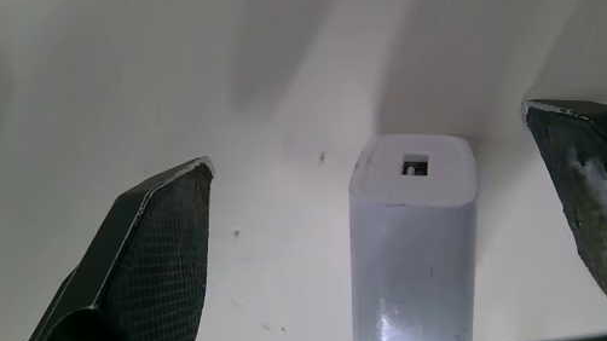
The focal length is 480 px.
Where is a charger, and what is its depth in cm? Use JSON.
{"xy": [415, 255], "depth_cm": 8.3}
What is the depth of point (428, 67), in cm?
10.7
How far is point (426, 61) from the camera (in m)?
0.107
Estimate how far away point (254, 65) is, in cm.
11.5
